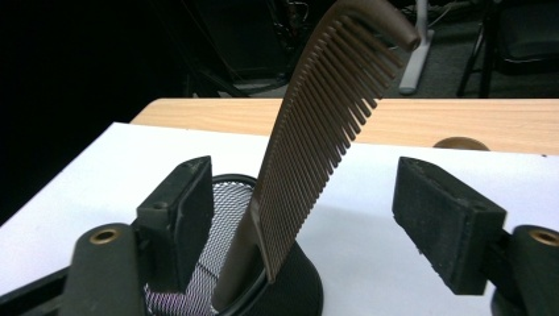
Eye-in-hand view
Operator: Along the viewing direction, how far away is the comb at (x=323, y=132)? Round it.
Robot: 0.08 metres
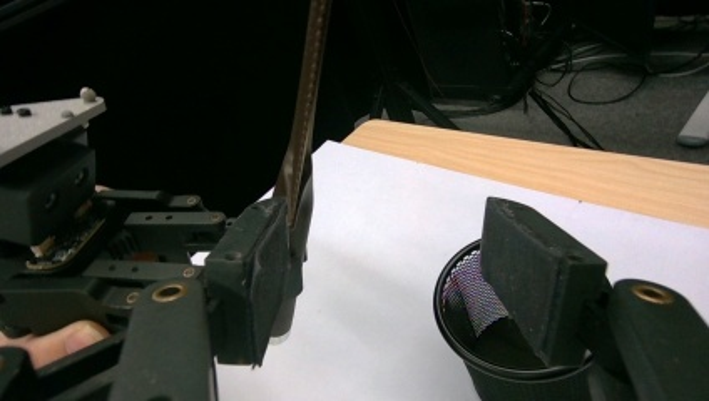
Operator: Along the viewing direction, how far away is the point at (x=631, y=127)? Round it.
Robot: 1.24 metres
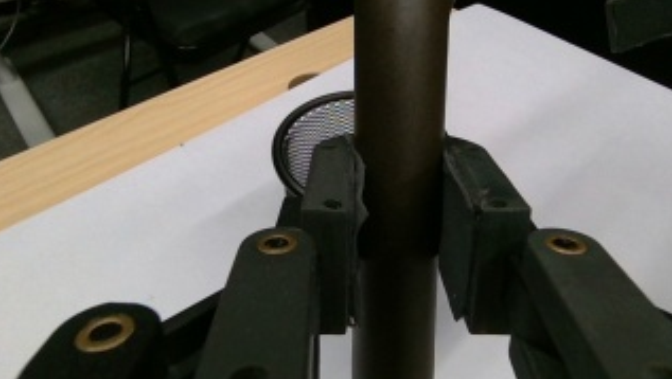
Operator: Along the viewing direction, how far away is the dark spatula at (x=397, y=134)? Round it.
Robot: 0.08 metres
